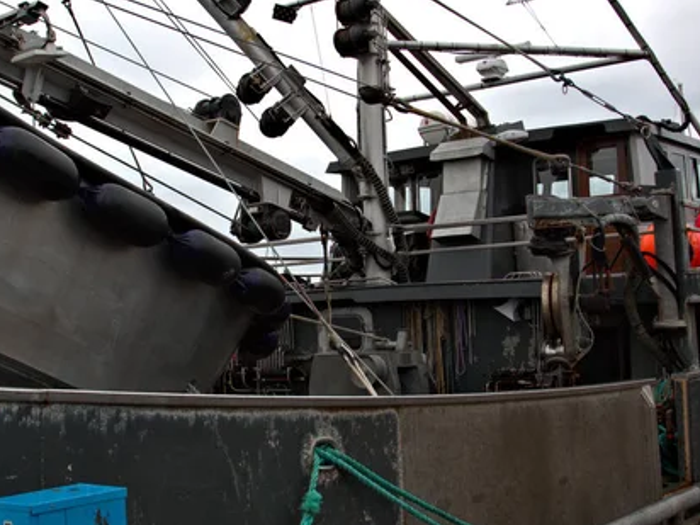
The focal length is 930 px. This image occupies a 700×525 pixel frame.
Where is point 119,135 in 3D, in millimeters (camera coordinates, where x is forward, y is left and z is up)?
(6925, 1734, 960)

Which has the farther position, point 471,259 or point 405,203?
point 405,203

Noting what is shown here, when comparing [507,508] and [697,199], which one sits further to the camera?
[697,199]

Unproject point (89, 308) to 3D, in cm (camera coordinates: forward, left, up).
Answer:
(572, 162, -29)

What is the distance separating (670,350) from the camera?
7.80 metres

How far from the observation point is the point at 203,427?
3.63 meters

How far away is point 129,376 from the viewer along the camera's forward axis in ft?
20.0

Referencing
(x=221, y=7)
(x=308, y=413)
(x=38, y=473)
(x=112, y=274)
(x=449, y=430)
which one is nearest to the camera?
(x=38, y=473)

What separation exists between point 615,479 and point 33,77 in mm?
4777

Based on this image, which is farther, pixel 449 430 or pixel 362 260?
pixel 362 260

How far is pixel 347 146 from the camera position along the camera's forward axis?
8885mm

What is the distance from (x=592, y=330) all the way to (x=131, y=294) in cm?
404

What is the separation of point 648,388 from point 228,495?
4.01 m

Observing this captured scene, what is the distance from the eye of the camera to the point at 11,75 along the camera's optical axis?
6.35 meters

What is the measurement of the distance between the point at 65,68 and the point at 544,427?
3.98 metres

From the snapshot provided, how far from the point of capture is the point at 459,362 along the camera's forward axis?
863cm

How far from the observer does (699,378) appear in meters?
7.30

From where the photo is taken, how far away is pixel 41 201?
17.5ft

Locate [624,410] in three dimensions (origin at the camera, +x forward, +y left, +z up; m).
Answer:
(6.38, -1.86, -1.00)

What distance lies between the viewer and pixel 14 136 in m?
5.11

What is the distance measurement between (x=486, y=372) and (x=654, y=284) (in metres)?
1.71

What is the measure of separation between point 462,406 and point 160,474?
73.1 inches

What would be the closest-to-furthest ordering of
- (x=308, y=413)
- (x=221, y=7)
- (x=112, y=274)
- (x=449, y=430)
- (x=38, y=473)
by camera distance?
(x=38, y=473) → (x=308, y=413) → (x=449, y=430) → (x=112, y=274) → (x=221, y=7)
